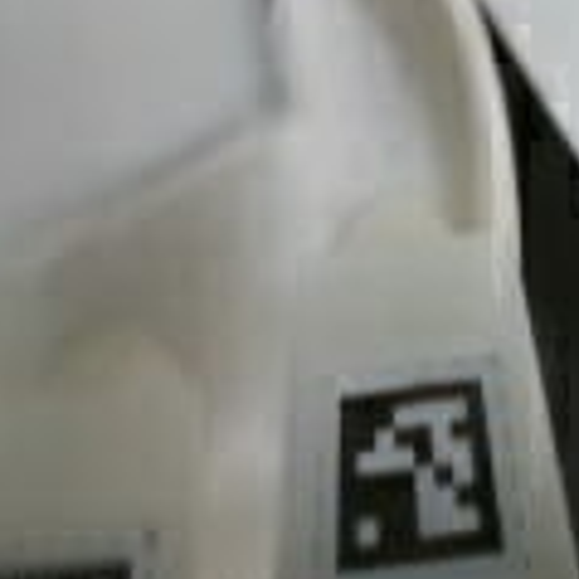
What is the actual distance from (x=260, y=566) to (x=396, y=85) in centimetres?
6.7

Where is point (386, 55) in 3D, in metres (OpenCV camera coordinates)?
(0.019, -0.025, 0.146)

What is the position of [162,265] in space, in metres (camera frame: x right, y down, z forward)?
(-0.025, -0.003, 0.157)

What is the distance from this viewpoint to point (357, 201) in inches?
6.05

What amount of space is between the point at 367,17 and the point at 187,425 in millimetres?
55

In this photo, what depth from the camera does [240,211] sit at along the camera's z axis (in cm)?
15.4

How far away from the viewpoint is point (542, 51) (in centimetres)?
12.5

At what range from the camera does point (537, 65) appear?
126 mm

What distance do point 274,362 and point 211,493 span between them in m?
0.02

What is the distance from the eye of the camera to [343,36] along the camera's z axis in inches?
5.75

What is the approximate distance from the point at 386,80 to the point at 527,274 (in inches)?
1.73

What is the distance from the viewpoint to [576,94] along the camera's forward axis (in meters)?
0.13

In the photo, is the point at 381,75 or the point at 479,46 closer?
the point at 479,46

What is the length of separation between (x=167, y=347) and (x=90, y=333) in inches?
0.59

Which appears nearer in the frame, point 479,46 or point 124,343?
point 479,46

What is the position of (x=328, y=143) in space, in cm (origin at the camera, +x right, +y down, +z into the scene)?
(0.8, -1.6, 15.1)

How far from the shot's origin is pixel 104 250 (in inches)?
6.16

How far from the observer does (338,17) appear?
0.477ft

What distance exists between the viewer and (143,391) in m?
0.15

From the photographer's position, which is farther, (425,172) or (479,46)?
(425,172)

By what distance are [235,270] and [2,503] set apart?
4.8cm
